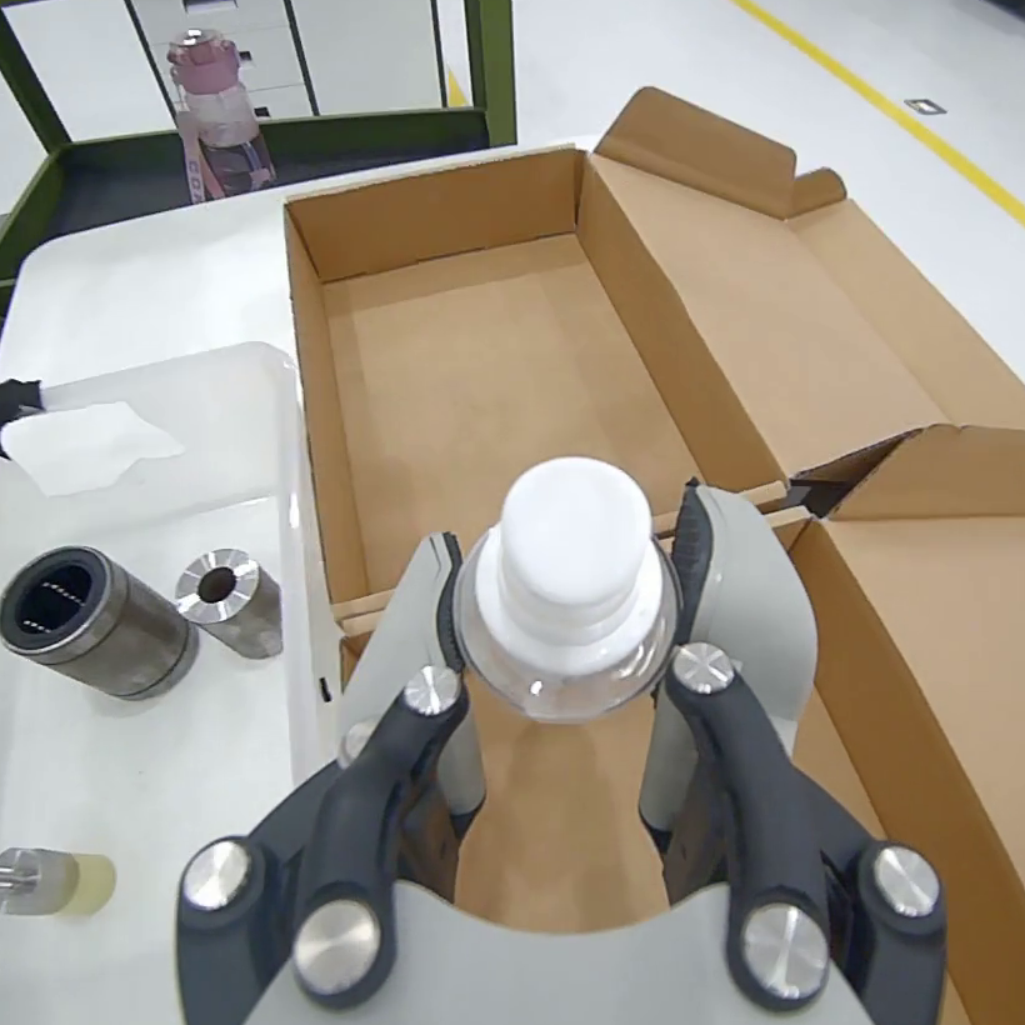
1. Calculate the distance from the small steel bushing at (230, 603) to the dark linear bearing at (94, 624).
Roughly 5.1 cm in a straight line.
